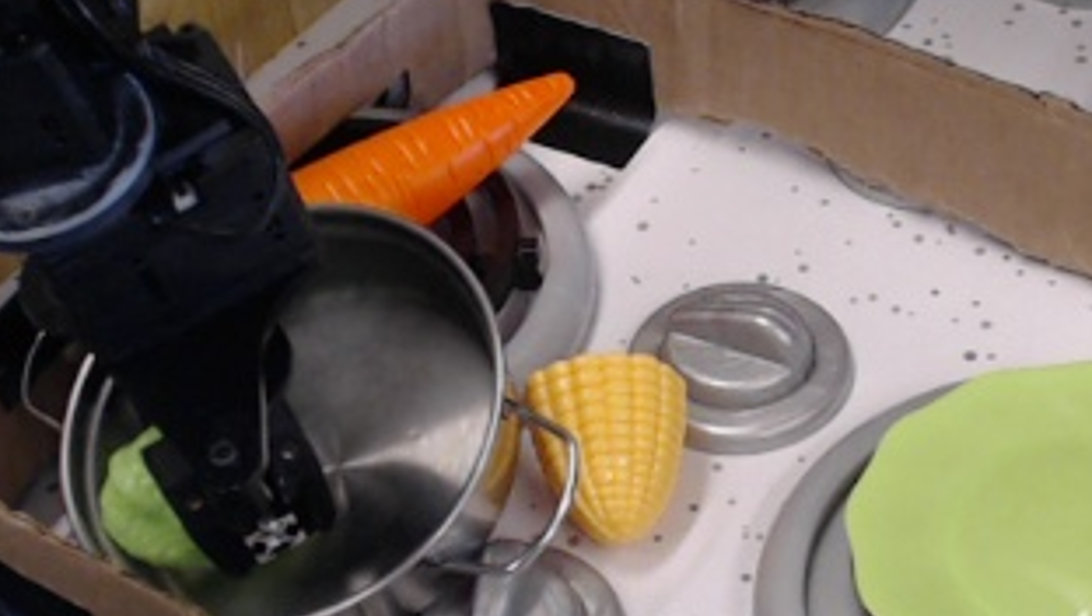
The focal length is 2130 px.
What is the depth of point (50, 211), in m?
0.358
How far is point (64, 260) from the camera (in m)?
0.370
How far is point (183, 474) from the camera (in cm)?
39.9
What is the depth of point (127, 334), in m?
0.391
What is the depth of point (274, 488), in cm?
41.1
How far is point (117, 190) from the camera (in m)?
0.359
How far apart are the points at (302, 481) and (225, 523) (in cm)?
1.7
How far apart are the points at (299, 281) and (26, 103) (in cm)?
7.2
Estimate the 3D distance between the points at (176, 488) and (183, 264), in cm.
4.3
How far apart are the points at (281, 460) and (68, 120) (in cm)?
8.5
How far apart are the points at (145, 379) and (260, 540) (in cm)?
3.7
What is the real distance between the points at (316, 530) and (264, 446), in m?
0.049
